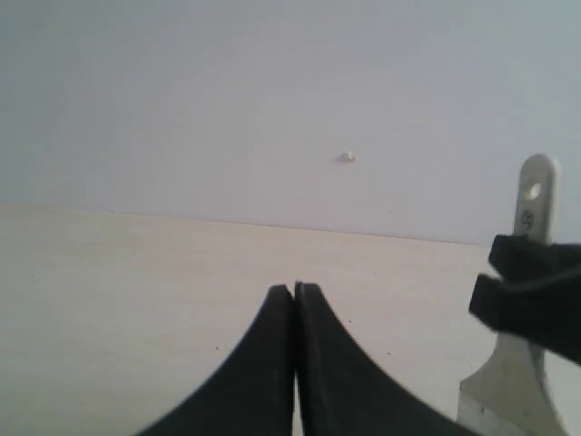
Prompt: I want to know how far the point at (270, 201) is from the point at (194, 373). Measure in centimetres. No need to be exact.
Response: Approximately 32 cm.

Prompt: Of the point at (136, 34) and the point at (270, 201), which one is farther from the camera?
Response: The point at (270, 201).

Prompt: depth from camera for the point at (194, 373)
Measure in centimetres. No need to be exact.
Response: Approximately 40 cm.

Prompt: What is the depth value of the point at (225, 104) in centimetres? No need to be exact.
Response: Approximately 61 cm.

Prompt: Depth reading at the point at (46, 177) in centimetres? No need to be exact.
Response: Approximately 64 cm.

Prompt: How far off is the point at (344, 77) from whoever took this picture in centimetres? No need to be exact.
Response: Approximately 61 cm.

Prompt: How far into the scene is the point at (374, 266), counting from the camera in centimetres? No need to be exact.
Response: Approximately 63 cm.

